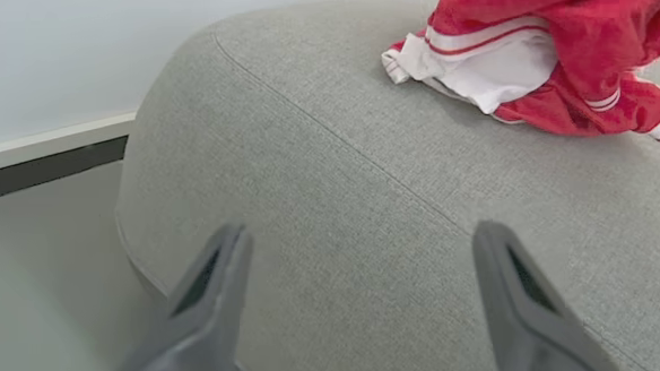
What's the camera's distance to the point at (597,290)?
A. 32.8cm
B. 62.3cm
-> A
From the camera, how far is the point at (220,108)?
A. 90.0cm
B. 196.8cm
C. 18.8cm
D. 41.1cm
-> D
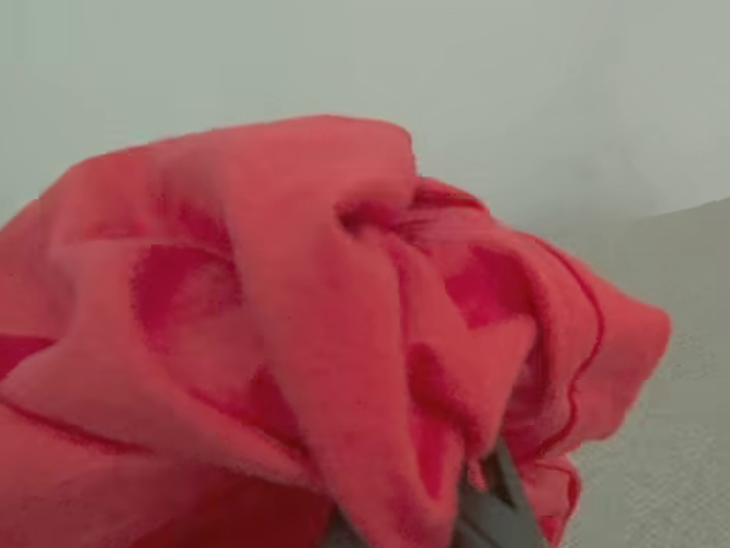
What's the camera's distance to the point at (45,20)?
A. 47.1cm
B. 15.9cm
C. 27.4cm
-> A
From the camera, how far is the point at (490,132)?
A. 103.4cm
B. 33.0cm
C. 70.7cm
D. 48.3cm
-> C
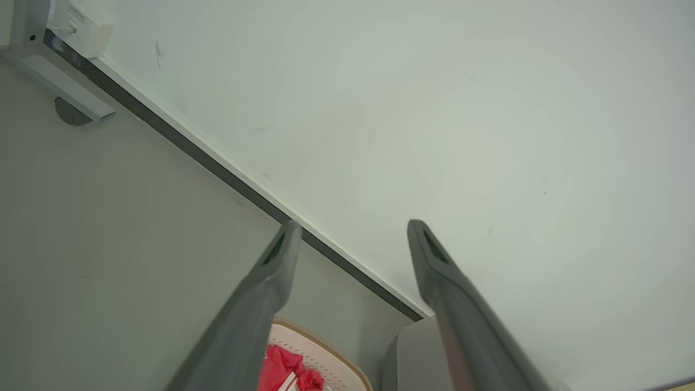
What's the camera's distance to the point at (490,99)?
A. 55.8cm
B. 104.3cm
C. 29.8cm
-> A
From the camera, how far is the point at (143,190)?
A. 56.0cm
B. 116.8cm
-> A
